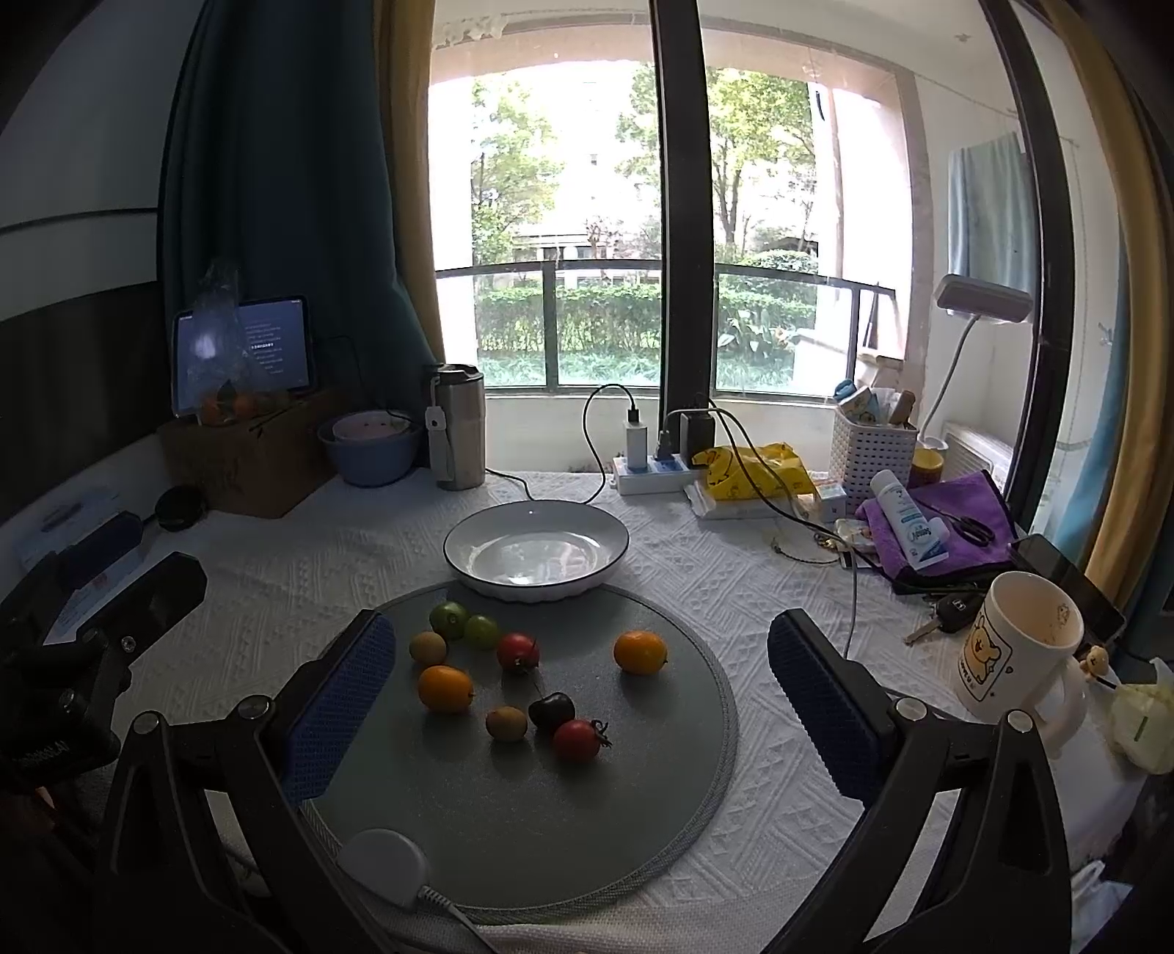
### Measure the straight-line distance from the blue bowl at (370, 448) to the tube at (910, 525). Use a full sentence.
The actual distance between the blue bowl at (370, 448) and the tube is close to 0.648 metres.

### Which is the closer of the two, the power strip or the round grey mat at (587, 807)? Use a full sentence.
In the comparison between the power strip and the round grey mat, the closer to the camera is the round grey mat.

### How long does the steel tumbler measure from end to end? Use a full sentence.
The span of the steel tumbler along its longest direction is 0.171 metres.

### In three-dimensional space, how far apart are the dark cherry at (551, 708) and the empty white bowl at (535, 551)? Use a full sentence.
Taking depth into account, the dark cherry and the empty white bowl at (535, 551) are 0.216 metres apart.

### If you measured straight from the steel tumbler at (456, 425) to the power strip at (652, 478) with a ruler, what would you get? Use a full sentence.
The straight-line distance between the steel tumbler and the power strip is 0.263 metres.

